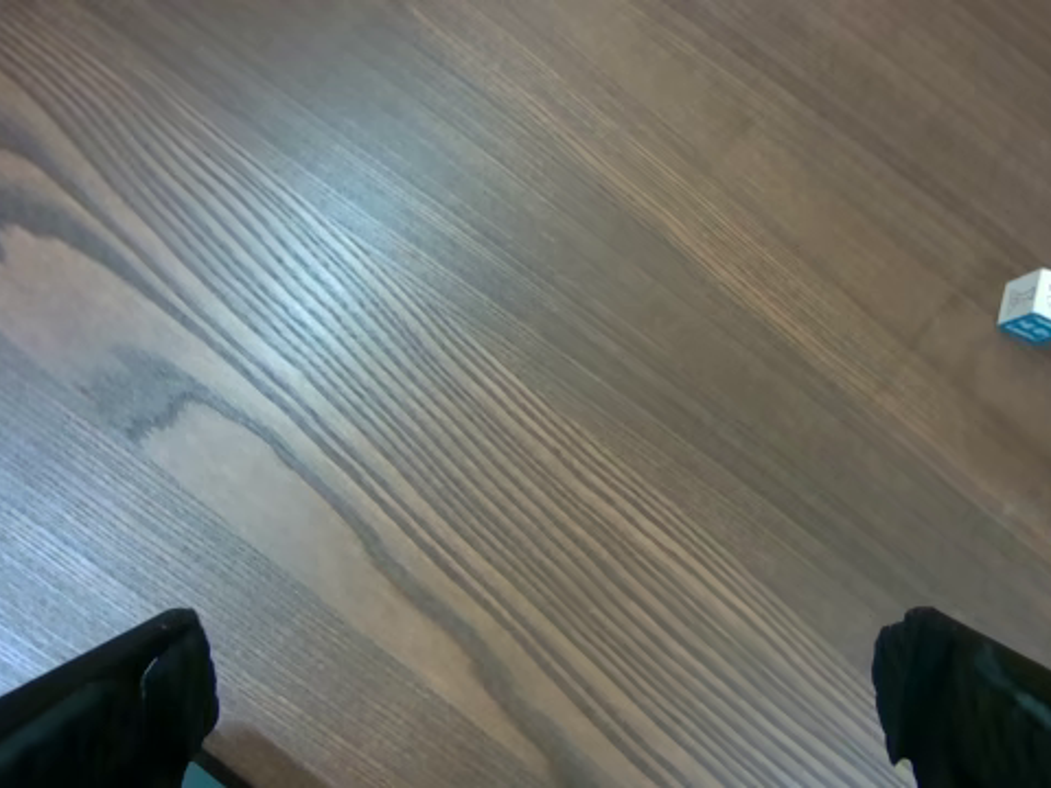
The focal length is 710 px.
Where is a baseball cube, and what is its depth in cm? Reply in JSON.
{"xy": [1043, 296], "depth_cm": 41.6}
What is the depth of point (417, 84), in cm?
40.8
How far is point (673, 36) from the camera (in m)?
0.442
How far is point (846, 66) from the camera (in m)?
0.459
